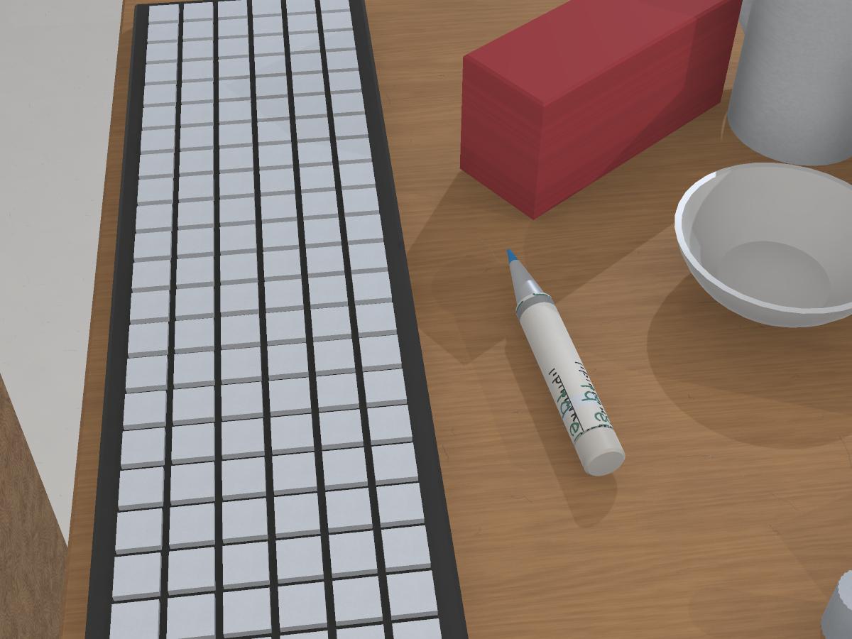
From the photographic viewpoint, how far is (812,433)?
489mm

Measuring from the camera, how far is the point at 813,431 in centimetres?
49.0

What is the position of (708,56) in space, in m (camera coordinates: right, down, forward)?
(0.141, -0.132, 0.604)

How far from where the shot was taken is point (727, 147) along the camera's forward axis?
61.6 centimetres

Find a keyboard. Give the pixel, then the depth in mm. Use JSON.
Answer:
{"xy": [264, 346], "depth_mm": 502}

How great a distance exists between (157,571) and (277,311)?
0.437ft

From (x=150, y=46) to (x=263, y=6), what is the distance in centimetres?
6.9

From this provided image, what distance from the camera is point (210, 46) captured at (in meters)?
0.648

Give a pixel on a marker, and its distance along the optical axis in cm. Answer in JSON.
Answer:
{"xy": [565, 375], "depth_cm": 48.8}

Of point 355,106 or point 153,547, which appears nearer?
point 153,547

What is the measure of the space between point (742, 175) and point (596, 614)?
0.229 meters

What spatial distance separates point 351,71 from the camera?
636 millimetres

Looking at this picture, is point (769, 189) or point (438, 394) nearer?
point (438, 394)

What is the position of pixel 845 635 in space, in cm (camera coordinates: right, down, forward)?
(14.5, 10.9, 41.6)

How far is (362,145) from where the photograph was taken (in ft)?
1.935

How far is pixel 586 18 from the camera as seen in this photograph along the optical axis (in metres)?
0.574

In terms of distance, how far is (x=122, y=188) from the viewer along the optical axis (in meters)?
0.572

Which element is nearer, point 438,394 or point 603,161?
point 438,394

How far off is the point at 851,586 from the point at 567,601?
9.8cm
